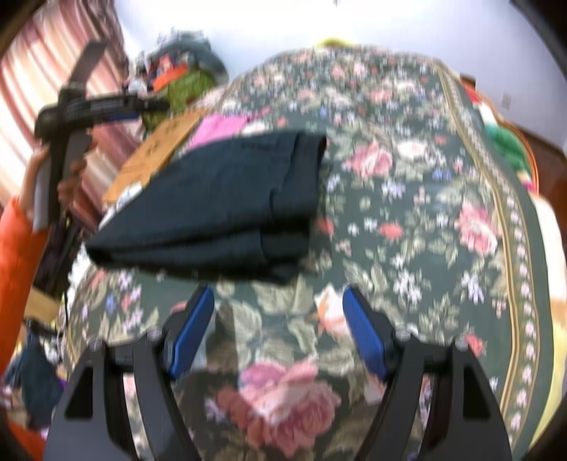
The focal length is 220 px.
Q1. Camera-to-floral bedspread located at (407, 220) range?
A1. About 7.3 inches from the camera.

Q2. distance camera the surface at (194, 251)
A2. Close to 5.6 inches.

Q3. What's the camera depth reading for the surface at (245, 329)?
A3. Roughly 4.9 inches from the viewpoint.

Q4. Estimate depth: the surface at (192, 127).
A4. About 27.9 inches from the camera.

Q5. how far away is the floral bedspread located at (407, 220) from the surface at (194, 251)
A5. Close to 7.5 inches.

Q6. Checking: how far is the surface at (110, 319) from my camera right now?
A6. 5.5 inches, roughly.

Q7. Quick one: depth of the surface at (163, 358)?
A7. Its depth is about 2.5 inches.

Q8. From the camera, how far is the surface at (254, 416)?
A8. The camera is 3.4 inches from the surface at (254, 416).

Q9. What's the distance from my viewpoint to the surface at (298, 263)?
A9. Roughly 6.2 inches from the viewpoint.

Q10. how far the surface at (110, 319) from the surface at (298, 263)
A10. That's roughly 6.8 inches.

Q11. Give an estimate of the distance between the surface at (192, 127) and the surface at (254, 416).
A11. ~33.8 inches

